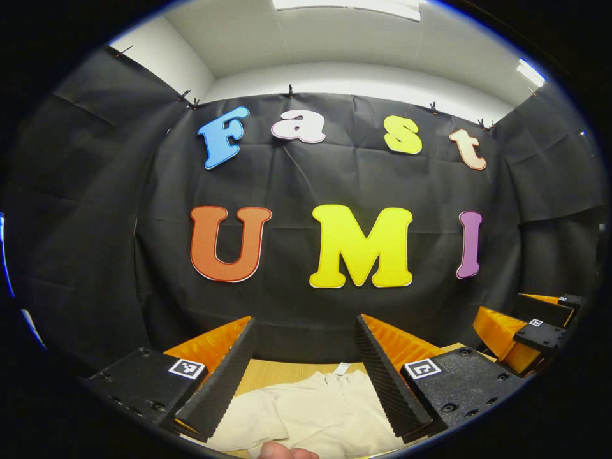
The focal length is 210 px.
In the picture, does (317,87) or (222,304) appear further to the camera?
(317,87)

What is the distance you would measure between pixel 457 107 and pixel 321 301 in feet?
4.725

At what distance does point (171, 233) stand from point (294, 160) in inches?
21.28

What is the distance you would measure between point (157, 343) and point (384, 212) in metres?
1.068

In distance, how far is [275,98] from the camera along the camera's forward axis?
76.7 centimetres

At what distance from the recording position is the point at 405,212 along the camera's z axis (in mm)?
625

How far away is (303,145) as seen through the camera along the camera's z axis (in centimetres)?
71.3

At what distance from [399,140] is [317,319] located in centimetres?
82.5

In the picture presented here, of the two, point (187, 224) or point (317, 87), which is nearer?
point (187, 224)

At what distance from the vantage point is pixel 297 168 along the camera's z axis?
693mm

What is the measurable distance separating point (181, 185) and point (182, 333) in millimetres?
655

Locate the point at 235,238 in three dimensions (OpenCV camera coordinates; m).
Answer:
(-0.236, 0.034, 0.654)

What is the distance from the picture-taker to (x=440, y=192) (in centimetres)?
63.4

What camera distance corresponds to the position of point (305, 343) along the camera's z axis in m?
0.565

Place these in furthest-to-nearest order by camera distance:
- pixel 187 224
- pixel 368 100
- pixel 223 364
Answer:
pixel 368 100 > pixel 187 224 > pixel 223 364

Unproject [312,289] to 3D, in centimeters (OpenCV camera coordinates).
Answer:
(1.8, 20.6, 59.5)

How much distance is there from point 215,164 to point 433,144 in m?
0.930

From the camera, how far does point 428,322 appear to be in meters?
0.560

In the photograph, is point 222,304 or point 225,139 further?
point 225,139

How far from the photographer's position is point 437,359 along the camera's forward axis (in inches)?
2.28

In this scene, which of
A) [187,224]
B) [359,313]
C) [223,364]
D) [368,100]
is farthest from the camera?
[368,100]

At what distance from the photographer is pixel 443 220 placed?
60.9cm

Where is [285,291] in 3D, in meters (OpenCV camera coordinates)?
(-0.063, 0.217, 0.599)
